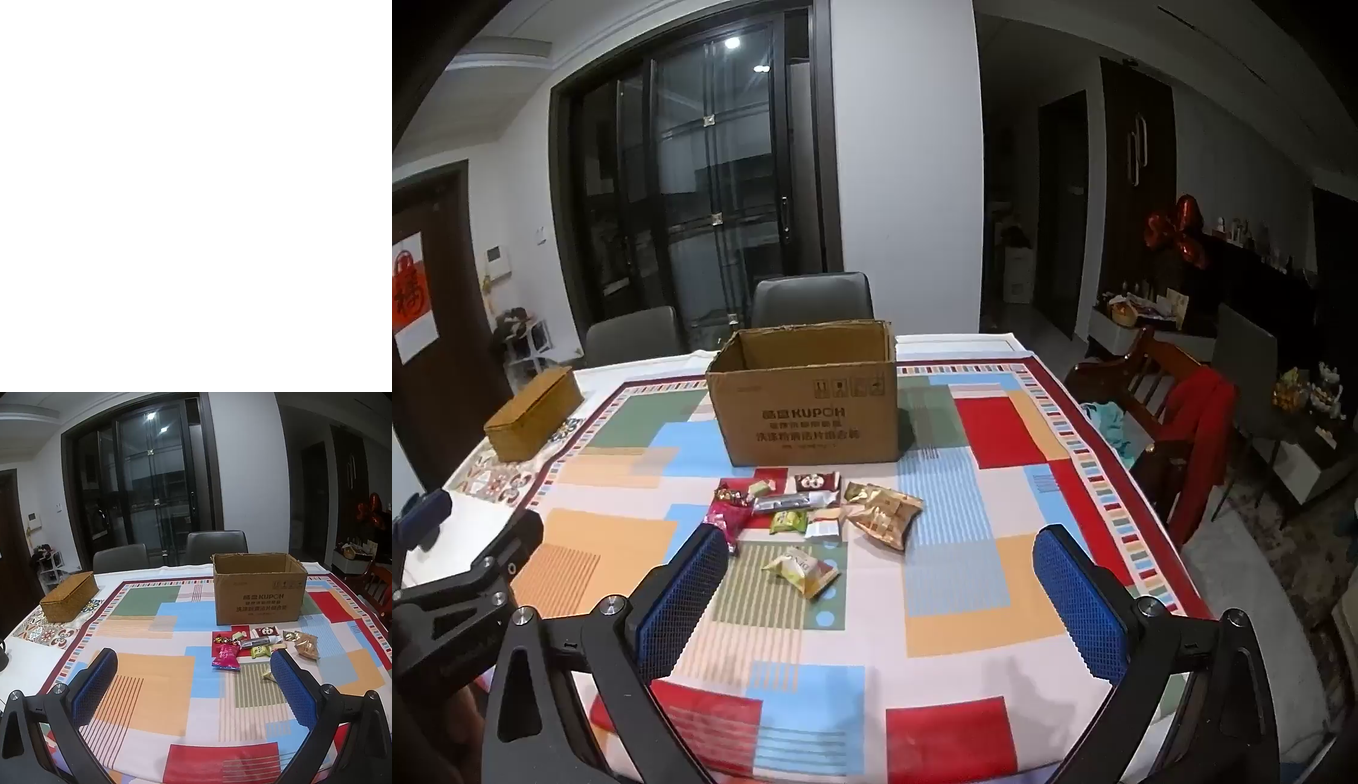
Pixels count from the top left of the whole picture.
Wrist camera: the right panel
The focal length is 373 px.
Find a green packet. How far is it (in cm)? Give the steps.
Position in the image: (789, 522)
Endpoints: (770, 522), (808, 522)
Size in the image = 808 - 770 = 38 px
Physical size: about 4.3 cm
Depth = focal length * physical size / size in the image = 373 * 4.3 / 38 = 42.2 cm
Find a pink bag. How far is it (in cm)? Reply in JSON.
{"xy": [727, 519], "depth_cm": 38.4}
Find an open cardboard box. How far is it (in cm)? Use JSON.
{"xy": [808, 417], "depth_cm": 44.4}
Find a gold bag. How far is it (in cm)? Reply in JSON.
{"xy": [884, 513], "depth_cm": 37.2}
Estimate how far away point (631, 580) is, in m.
0.325
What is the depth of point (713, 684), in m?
0.240
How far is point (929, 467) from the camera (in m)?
0.480
